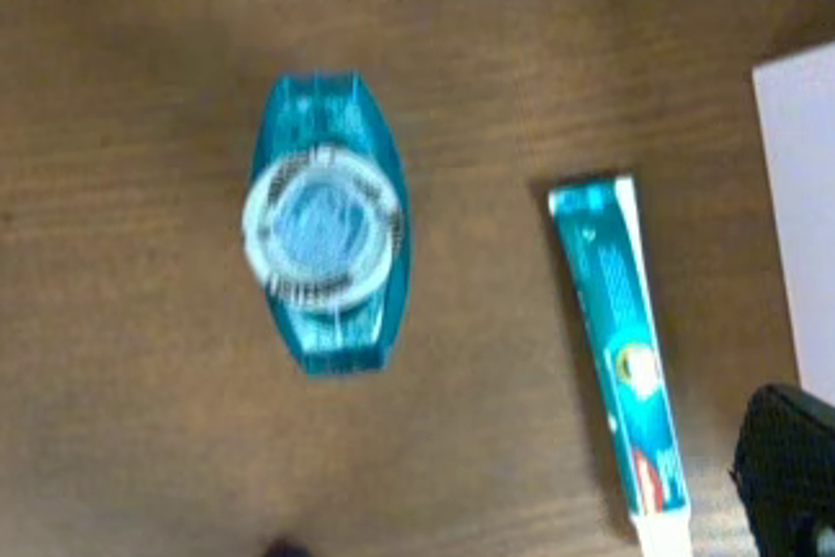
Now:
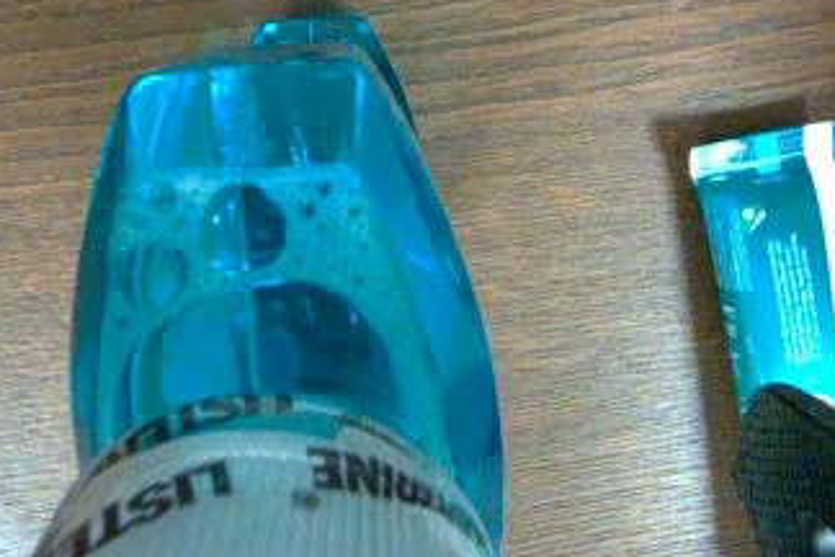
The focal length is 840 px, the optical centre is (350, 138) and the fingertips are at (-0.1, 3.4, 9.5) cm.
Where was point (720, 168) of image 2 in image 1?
[567, 207]
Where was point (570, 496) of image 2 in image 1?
[493, 435]
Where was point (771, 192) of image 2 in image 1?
[599, 220]
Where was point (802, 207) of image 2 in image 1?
[618, 230]
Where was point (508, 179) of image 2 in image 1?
[444, 216]
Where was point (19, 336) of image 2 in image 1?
[139, 321]
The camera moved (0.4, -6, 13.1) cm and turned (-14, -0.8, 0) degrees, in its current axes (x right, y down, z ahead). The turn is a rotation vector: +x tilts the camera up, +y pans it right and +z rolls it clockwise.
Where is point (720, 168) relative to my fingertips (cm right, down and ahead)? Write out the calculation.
Same point in image 1: (567, 207)
Lens distortion: small
Corrected for the turn = (567, 207) rotated by (14, 0.8, 0) degrees = (582, 0)
Shift in y = 0 − 168 = -168 px
Pixels from centre = 0 − 138 = -138 px
Depth = (focal length × move down − pixels from centre × move ahead) ÷ shift = (840 × (-6) − (-138) × 13.1) ÷ (-168) = (-5040 − (-1807.8)) ÷ (-168) = -3232.2 ÷ (-168) = 19.2 cm
Right of the camera = (x − centre x) × depth ÷ focal length = (720 − 350) × 19.2 ÷ 840 = 8.5 cm
Down from the camera = (y − centre y) × depth ÷ focal length = (168 − 138) × 19.2 ÷ 840 = 0.7 cm
From the fingertips = (right, down, depth) − fingertips = (8.5, 0.7, 19.2) − (-0.1, 3.4, 9.5) = (8.6, -2.7, 9.7) cm
Would the fingertips close on that exact spot? no
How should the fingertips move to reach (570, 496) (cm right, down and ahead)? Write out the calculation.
Same point in image 1: (493, 435)
Lens distortion: small
Corrected for the turn = (493, 435) rotated by (14, 0.8, 0) degrees = (497, 219)
Shift in y = 219 − 496 = -277 px
Pixels from centre = 219 − 138 = 81 px
Depth = (focal length × move down − pixels from centre × move ahead) ÷ shift = (840 × (-6) − 81 × 13.1) ÷ (-277) = (-5040 − 1061.1) ÷ (-277) = -6101.1 ÷ (-277) = 22.0 cm
Right of the camera = (x − centre x) × depth ÷ focal length = (570 − 350) × 22.0 ÷ 840 = 5.8 cm
Down from the camera = (y − centre y) × depth ÷ focal length = (496 − 138) × 22.0 ÷ 840 = 9.4 cm
From the fingertips = (right, down, depth) − fingertips = (5.8, 9.4, 22.0) − (-0.1, 3.4, 9.5) = (5.9, 6.0, 12.5) cm
Would the fingertips close on that exact spot? no
